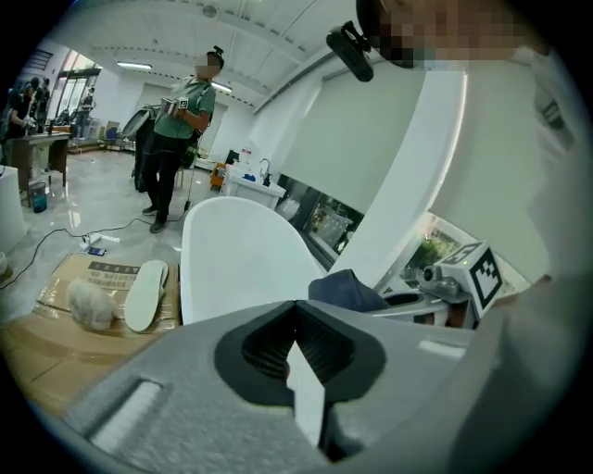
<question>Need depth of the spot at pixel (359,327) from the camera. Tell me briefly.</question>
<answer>Its depth is about 6.4 cm.</answer>
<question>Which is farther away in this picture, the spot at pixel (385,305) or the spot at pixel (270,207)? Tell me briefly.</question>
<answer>It would be the spot at pixel (270,207).</answer>
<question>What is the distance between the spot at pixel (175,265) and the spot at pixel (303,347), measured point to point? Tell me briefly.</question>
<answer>About 62.3 cm, straight-line.</answer>
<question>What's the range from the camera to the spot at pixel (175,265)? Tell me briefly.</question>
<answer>I'd say 46.5 cm.</answer>
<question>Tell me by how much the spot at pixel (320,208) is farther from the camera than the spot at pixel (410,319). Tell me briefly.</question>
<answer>Looks like 145.6 cm.</answer>
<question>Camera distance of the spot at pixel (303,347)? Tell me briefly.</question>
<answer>The spot at pixel (303,347) sits about 9.4 cm away.</answer>
